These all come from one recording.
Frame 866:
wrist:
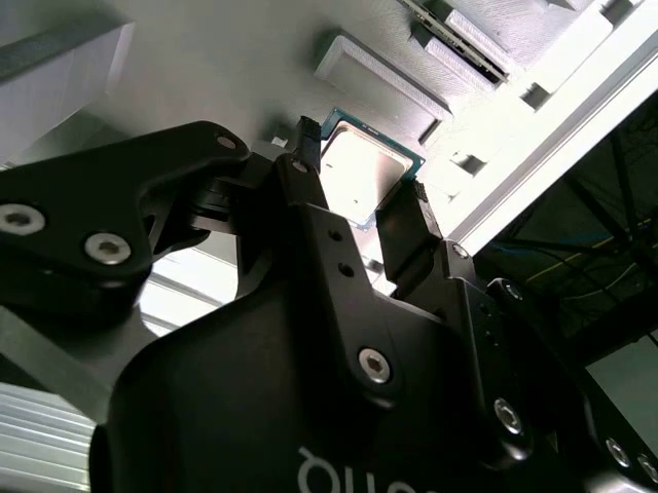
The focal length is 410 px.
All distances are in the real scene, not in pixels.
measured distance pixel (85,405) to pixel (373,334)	4.9 cm
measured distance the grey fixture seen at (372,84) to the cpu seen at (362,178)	3.8 cm
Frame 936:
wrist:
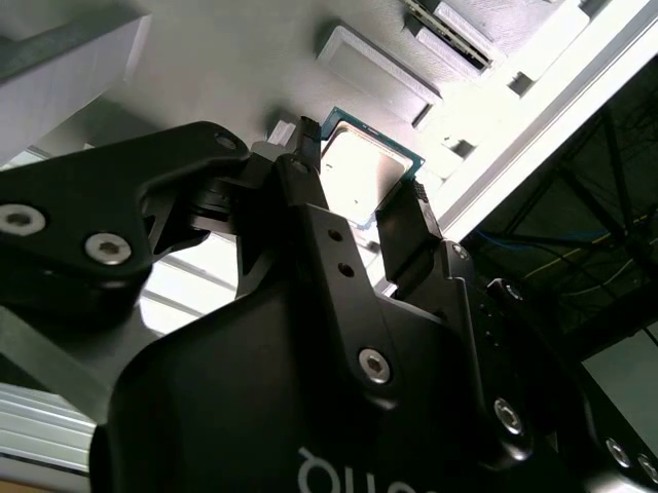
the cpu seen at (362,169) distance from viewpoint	15.9 cm
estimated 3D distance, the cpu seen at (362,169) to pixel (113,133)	13.2 cm
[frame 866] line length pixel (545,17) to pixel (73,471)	56.9 cm
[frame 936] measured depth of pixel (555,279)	136.9 cm
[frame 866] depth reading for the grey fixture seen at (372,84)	16.0 cm
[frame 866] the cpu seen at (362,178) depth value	15.8 cm
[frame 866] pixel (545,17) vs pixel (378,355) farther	Pixel (545,17)
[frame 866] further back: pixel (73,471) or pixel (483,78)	Pixel (73,471)
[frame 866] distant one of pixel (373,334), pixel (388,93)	Pixel (388,93)
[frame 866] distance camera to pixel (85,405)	6.3 cm
